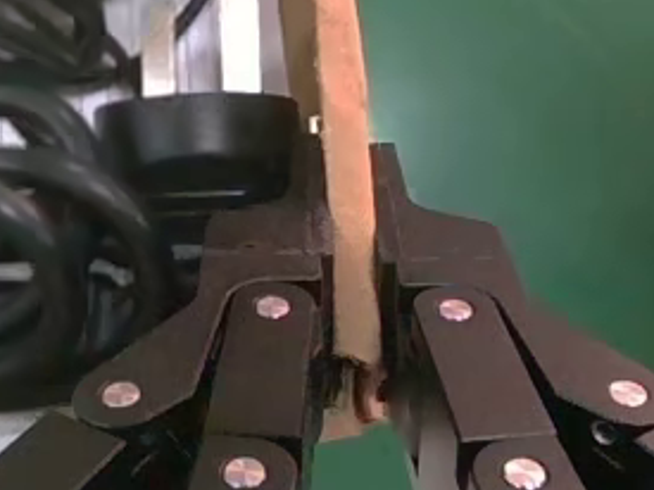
So how far away from us is the spot at pixel column 398, row 82 in this picture? No need to be exact.

I'd say 119 cm.

Say which is nearer to the lens: the spot at pixel column 405, row 17 or the spot at pixel column 512, row 465.

The spot at pixel column 512, row 465, I think.

Along the viewing direction, how far away is the spot at pixel column 524, row 86? No need to be exact.

120 cm, roughly.

What's the camera depth reading for the spot at pixel column 595, row 48? No need to be exact.

Looks like 123 cm.

Work out how far the spot at pixel column 512, row 465 is from the spot at pixel column 405, row 17. No need to be exact.

Around 117 cm.

Tell me how far it is between the spot at pixel column 524, row 86 and the spot at pixel column 398, row 82. No need to be exact.

Around 15 cm.

